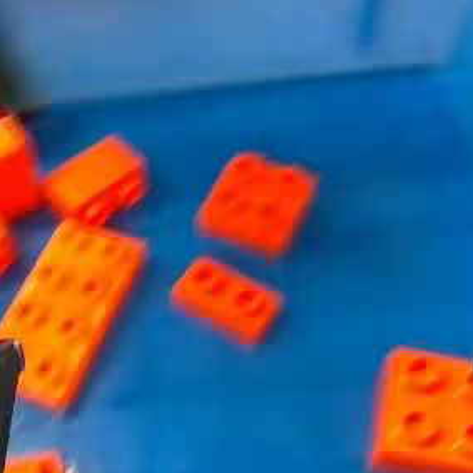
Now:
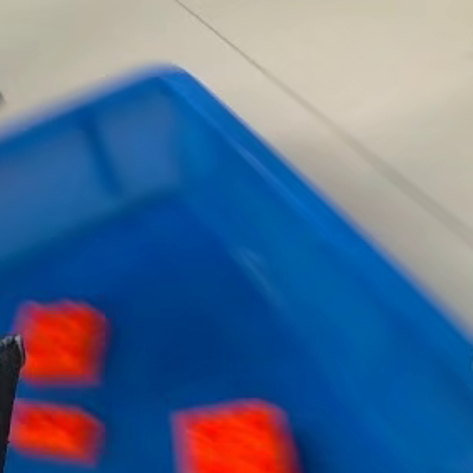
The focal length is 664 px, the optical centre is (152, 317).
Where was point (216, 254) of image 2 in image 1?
[470, 164]
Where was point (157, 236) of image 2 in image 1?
[404, 117]
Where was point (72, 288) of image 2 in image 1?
[287, 143]
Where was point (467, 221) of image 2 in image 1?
out of view
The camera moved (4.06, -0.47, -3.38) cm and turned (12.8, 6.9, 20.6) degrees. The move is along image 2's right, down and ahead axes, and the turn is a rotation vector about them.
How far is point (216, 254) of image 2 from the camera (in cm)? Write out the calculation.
Same point in image 1: (470, 164)
Lens distortion: small
Without the rotation = (470, 164) rotated by (-12.8, -6.9, -20.6) degrees = (326, 236)
Shift in x = 326 − 216 = 110 px
Pixels from centre = 326 − 152 = 174 px
Depth = (focal length × move right − pixels from centre × move ahead) / shift = (664 × 4.06 − 174 × (-3.38)) / 110 = (2695.84 − (-588.12)) / 110 = 3283.96 / 110 = 29.9 cm
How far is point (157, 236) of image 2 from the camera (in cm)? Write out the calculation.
Same point in image 1: (404, 117)
Lens distortion: small
Without the rotation = (404, 117) rotated by (-12.8, -6.9, -20.6) degrees = (254, 217)
Shift in x = 254 − 157 = 97 px
Pixels from centre = 254 − 152 = 102 px
Depth = (focal length × move right − pixels from centre × move ahead) / shift = (664 × 4.06 − 102 × (-3.38)) / 97 = (2695.84 − (-344.76)) / 97 = 3040.6 / 97 = 31.3 cm
